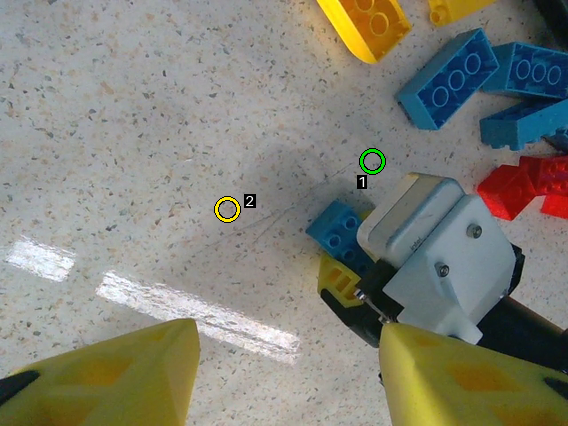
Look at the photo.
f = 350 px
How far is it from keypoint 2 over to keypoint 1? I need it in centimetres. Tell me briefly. Roughly 10.8 cm in a straight line.
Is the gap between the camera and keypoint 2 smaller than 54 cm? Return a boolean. True
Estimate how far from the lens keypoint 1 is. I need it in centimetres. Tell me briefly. About 24.7 cm.
